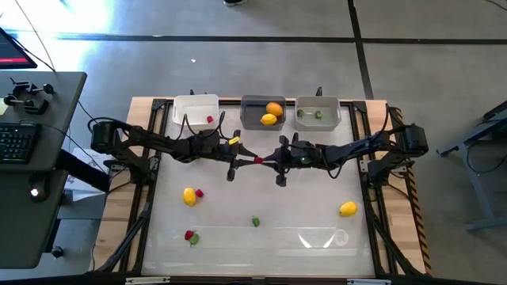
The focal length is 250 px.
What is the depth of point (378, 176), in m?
0.893
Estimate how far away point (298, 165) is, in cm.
87.1
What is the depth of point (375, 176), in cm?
89.7
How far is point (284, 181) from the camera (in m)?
0.887
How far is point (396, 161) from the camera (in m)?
0.792
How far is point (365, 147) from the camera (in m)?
0.730
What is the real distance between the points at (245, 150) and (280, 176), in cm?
15.4
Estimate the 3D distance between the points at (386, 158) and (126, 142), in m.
0.801
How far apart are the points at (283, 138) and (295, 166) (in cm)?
11.3
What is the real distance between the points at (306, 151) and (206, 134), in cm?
31.8
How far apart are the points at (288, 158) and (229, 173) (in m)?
0.209
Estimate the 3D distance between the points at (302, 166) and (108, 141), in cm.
59.6
